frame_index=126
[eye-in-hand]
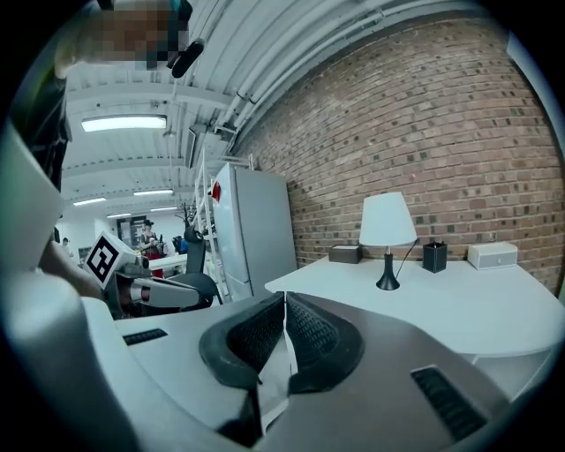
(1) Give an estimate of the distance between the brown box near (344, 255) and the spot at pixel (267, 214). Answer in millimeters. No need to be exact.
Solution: 644 millimetres
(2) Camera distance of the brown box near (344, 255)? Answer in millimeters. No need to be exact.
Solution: 802 millimetres
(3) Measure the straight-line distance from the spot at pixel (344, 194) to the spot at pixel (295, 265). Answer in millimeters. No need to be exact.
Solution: 758 millimetres
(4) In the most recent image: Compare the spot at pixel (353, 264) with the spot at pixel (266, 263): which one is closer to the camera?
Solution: The spot at pixel (353, 264)
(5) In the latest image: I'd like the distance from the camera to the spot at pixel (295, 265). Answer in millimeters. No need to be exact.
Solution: 1222 millimetres
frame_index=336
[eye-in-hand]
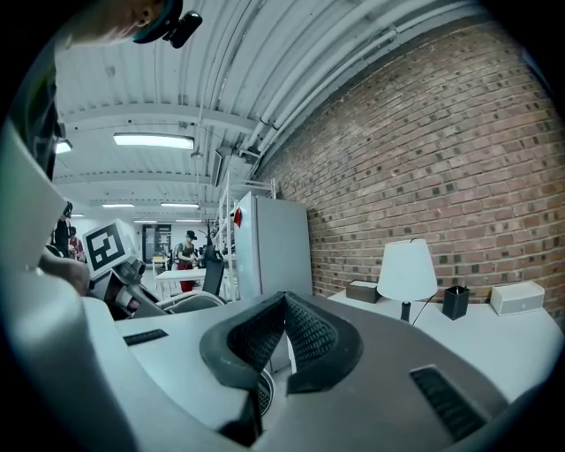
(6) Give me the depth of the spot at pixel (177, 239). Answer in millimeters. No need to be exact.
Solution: 4157 millimetres
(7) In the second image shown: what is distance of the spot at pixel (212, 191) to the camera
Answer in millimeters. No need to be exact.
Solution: 3750 millimetres
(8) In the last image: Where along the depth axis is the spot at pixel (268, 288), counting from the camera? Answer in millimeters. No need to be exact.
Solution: 906 millimetres
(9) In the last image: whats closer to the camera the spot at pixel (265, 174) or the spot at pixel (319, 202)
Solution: The spot at pixel (319, 202)
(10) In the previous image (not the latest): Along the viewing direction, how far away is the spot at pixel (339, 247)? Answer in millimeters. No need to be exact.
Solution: 864 millimetres
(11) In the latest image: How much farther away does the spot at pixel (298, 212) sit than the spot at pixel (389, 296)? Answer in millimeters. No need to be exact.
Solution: 840 millimetres
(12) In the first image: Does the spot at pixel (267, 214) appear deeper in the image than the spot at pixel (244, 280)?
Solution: Yep
